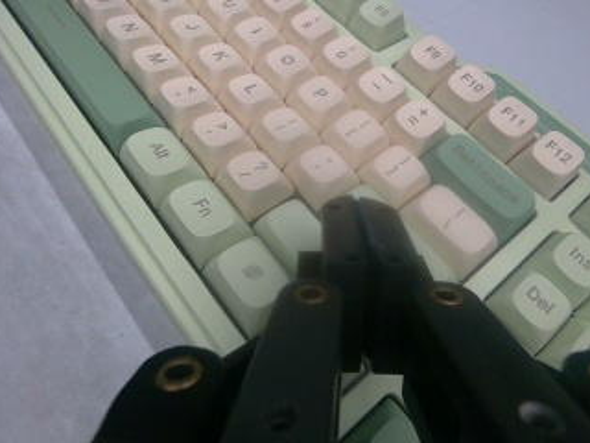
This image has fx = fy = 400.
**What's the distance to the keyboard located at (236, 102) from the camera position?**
The camera is 13.1 cm from the keyboard located at (236, 102).

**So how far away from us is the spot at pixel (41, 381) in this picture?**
That's 10.9 cm.

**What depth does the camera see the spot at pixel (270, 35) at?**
The spot at pixel (270, 35) sits about 14.6 cm away.

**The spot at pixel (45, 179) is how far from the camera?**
It's about 14.0 cm away.

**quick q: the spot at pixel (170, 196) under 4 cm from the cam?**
no

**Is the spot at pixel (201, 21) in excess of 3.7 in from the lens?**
yes

